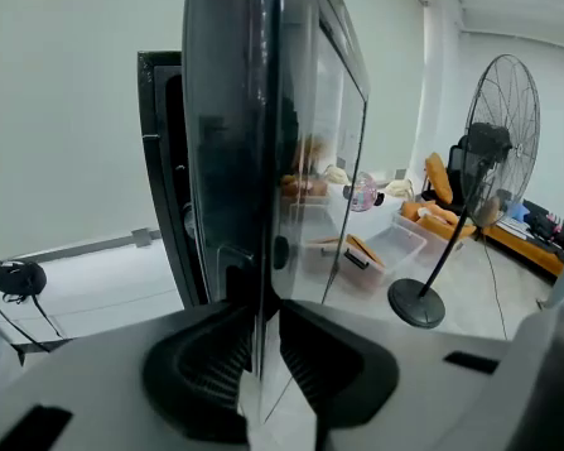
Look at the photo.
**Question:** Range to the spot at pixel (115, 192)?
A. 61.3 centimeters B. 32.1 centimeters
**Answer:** A

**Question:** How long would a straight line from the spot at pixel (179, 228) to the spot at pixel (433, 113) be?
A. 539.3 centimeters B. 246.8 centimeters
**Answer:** B

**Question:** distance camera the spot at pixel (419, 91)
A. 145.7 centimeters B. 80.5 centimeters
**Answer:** A

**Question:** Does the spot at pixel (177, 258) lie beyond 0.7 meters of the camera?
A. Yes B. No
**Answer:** B

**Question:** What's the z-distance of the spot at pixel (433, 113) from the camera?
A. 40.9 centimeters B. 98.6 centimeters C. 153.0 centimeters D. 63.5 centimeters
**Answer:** C

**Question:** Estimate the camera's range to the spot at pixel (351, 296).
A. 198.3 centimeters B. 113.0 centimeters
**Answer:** B

